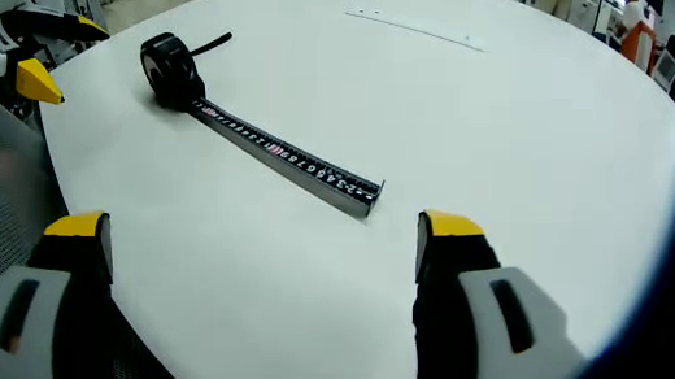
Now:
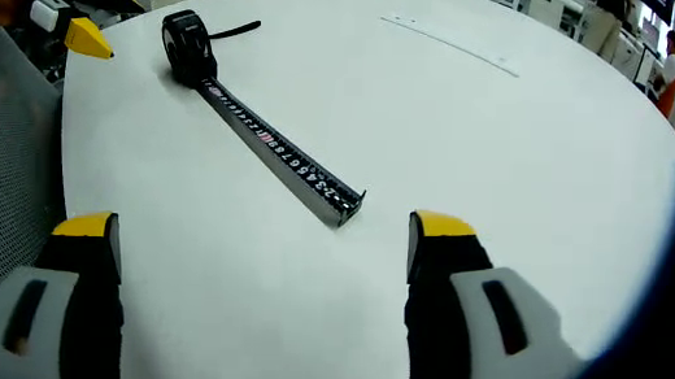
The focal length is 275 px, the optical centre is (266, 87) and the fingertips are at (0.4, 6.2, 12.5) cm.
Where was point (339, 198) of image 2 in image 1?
[362, 192]
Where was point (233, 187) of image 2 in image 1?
[245, 201]
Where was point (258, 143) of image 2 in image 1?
[270, 156]
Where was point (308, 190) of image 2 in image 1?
[330, 190]
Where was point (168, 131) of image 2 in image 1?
[171, 160]
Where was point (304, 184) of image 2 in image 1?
[325, 186]
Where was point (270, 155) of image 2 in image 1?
[285, 165]
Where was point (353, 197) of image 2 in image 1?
[374, 189]
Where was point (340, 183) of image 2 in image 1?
[359, 178]
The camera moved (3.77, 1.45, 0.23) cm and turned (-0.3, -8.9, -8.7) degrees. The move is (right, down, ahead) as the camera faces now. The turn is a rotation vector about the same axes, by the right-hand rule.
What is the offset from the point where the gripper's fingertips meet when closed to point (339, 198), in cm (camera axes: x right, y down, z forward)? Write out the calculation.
Match in image 1: (362, 192)
Lens distortion: large, but it has little effect on this depth
With the camera's turn undone = (362, 192) rotated by (0.3, 8.9, 8.7) degrees = (394, 215)
Shift in x = 394 - 339 = 55 px
Pixels from centre = 394 - 266 = 128 px
Depth = (focal length * move right - pixels from centre * move ahead) / shift = (275 * 3.77 - 128 * 0.23) / 55 = (1036.75 - 29.44) / 55 = 1007.31 / 55 = 18.3 cm
Right of the camera: about 5.4 cm
Down from the camera: about 8.1 cm
From the fingertips = (right, down, depth) - fingertips = (5.4, 8.1, 18.3) - (0.4, 6.2, 12.5) = (5.0, 1.9, 5.8) cm
Between the fingers? no
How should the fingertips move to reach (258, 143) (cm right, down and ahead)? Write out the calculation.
Match in image 1: (270, 156)
Lens distortion: small
With the camera's turn undone = (270, 156) rotated by (0.3, 8.9, 8.7) degrees = (302, 158)
Shift in x = 302 - 258 = 44 px
Pixels from centre = 302 - 266 = 36 px
Depth = (focal length * move right - pixels from centre * move ahead) / shift = (275 * 3.77 - 36 * 0.23) / 44 = (1036.75 - 8.28) / 44 = 1028.47 / 44 = 23.4 cm
Right of the camera: about -0.6 cm
Down from the camera: about 4.9 cm
From the fingertips = (right, down, depth) - fingertips = (-0.6, 4.9, 23.4) - (0.4, 6.2, 12.5) = (-1.0, -1.3, 10.9) cm
Between the fingers? no
